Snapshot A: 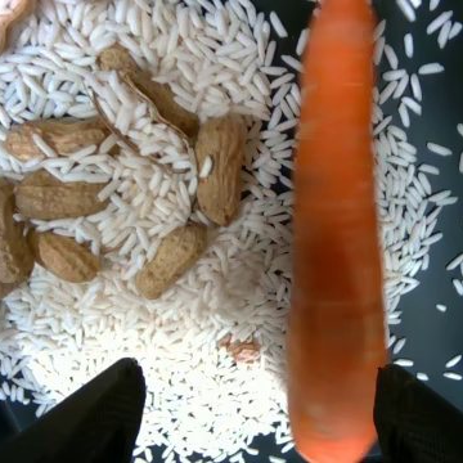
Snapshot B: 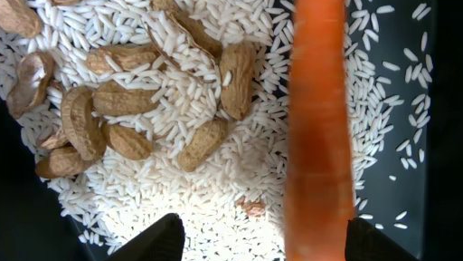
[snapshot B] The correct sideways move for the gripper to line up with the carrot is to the right.
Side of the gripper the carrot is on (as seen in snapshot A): right
